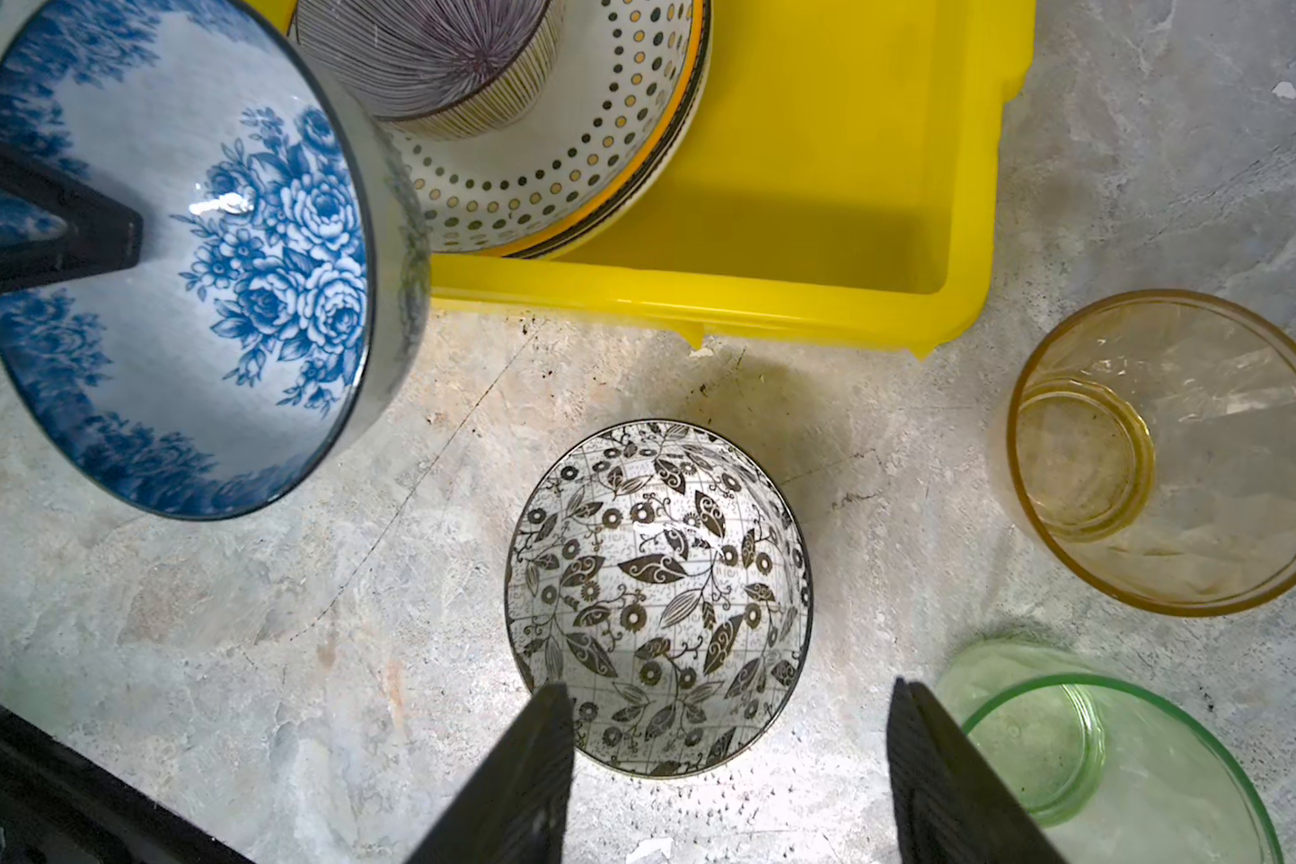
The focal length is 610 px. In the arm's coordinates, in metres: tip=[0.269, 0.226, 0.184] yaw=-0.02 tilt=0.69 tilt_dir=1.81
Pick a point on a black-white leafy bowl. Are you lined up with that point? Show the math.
Black-white leafy bowl: at (656, 586)
Going straight down, the gripper lands at: (794, 597)
Offset right in the image ≈ -0.065 m
Offset up in the image ≈ -0.003 m
Image right, in the arm's axes = (cos(yaw), sin(yaw)) = (cos(-0.02), sin(-0.02)) = (1.000, -0.020)
Image up, in the arm's axes = (-sin(yaw), cos(yaw)) = (0.020, 1.000)
Move = offset right × image right + offset up × image up = -0.065 × (1.000, -0.020) + (-0.003) × (0.020, 1.000) = (-0.065, -0.002) m
Target = tip + move = (0.269, 0.226) + (-0.065, -0.002) = (0.204, 0.224) m
Length of the move = √((-0.065)² + (-0.002)²) = 0.065 m
Lined up (within 0.02 m)? 0.065 ≥ 0.02, so no
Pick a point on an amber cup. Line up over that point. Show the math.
Amber cup: at (1176, 452)
Going straight down, the gripper lands at: (794, 597)
Offset right in the image ≈ 0.148 m
Offset up in the image ≈ 0.048 m
Image right, in the arm's axes = (cos(yaw), sin(yaw)) = (cos(-0.02), sin(-0.02)) = (1.000, -0.020)
Image up, in the arm's axes = (-sin(yaw), cos(yaw)) = (0.020, 1.000)
Move = offset right × image right + offset up × image up = 0.148 × (1.000, -0.020) + 0.048 × (0.020, 1.000) = (0.149, 0.045) m
Target = tip + move = (0.269, 0.226) + (0.149, 0.045) = (0.418, 0.271) m
Length of the move = √(0.149² + 0.045²) = 0.156 m
Lined up before moving (within 0.02 m)? 0.156 ≥ 0.02, so no
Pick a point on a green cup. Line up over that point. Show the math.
Green cup: at (1119, 781)
Going straight down, the gripper lands at: (794, 597)
Offset right in the image ≈ 0.115 m
Offset up in the image ≈ -0.068 m
Image right, in the arm's axes = (cos(yaw), sin(yaw)) = (cos(-0.02), sin(-0.02)) = (1.000, -0.020)
Image up, in the arm's axes = (-sin(yaw), cos(yaw)) = (0.020, 1.000)
Move = offset right × image right + offset up × image up = 0.115 × (1.000, -0.020) + (-0.068) × (0.020, 1.000) = (0.114, -0.070) m
Target = tip + move = (0.269, 0.226) + (0.114, -0.070) = (0.383, 0.156) m
Length of the move = √(0.114² + (-0.070)²) = 0.134 m
Lined up before moving (within 0.02 m)? 0.134 ≥ 0.02, so no
